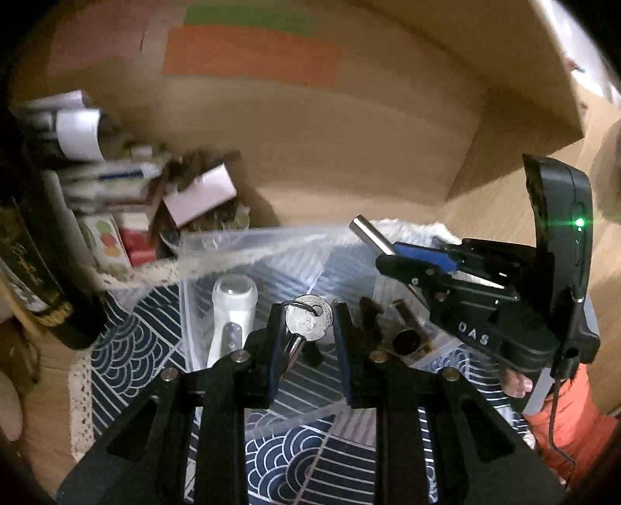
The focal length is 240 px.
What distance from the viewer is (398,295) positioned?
0.286 metres

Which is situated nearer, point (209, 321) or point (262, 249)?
point (209, 321)

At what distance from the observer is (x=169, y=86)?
17.8cm

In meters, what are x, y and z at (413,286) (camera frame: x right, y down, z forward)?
(0.070, 0.024, 0.151)

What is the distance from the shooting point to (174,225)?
0.710 feet

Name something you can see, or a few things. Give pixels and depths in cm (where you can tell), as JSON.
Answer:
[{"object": "blue patterned cloth", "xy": [128, 350], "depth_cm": 15.2}, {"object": "wooden shelf back wall", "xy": [330, 148], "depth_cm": 30.2}, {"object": "clear plastic box", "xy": [233, 241]}, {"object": "silver key", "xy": [309, 323], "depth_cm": 12.0}]

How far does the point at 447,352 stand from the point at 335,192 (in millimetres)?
273

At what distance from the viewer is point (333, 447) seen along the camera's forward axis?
14.2 centimetres

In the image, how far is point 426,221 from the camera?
47.0 cm

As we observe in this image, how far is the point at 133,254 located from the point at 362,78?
0.331m

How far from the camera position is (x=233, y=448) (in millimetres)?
41

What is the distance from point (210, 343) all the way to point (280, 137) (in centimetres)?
24.3

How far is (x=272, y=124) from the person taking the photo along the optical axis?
25.5 cm

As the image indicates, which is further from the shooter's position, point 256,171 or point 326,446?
point 256,171

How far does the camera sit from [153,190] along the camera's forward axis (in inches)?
6.81

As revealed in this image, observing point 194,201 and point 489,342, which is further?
point 194,201

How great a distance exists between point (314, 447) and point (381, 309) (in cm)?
16.3

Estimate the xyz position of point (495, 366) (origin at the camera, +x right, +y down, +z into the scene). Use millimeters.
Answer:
(248, 154, 219)
